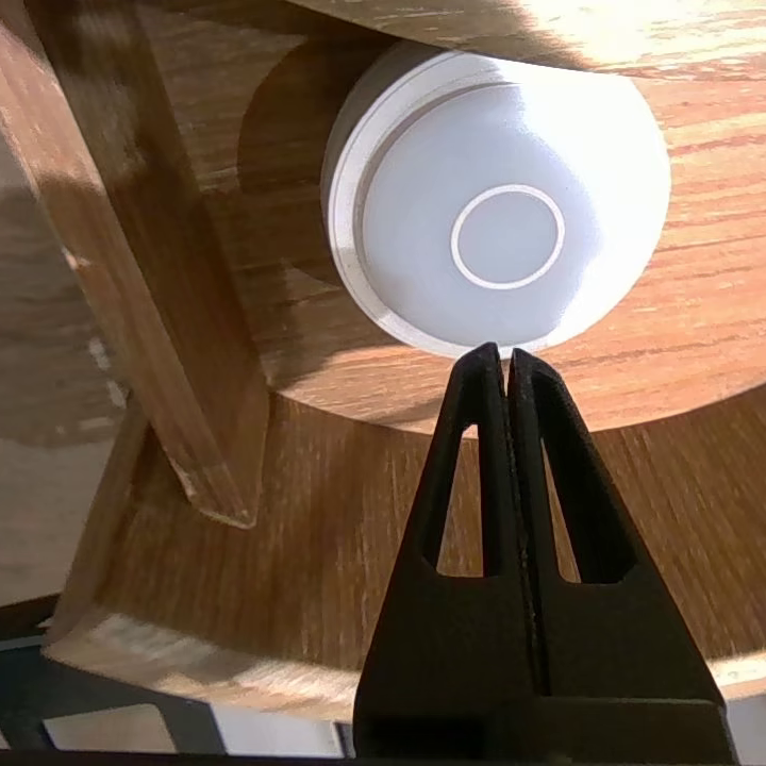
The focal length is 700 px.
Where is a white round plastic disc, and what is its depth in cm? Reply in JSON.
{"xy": [500, 214], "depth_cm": 15.3}
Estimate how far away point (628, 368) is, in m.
0.256
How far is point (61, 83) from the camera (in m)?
0.123
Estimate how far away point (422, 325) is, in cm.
16.8
